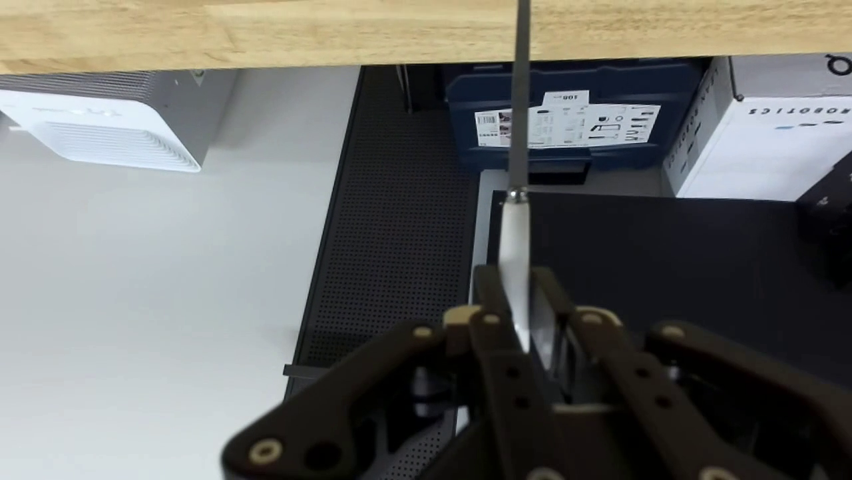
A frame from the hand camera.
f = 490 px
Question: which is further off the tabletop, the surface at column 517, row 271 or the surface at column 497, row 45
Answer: the surface at column 517, row 271

